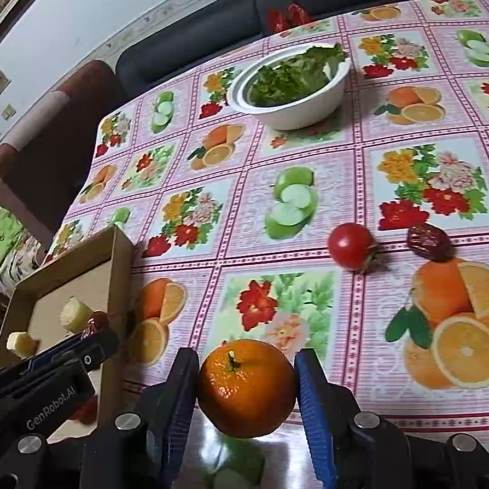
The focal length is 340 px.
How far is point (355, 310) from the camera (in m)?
0.212
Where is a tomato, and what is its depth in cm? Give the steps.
Pixel: (351, 243)
Edges: (343, 267), (359, 224)
Apparent size = √((359 − 343)² + (267 − 224)²) = 46 px
Real size ≈ 3.1 cm
Depth = focal length × real size / apparent size = 340 × 3.1 / 46 = 22.9 cm
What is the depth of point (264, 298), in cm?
25.2
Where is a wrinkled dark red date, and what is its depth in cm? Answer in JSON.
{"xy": [428, 241], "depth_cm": 19.5}
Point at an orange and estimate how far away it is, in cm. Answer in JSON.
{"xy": [245, 379], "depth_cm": 10.6}
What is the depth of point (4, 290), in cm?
188.5
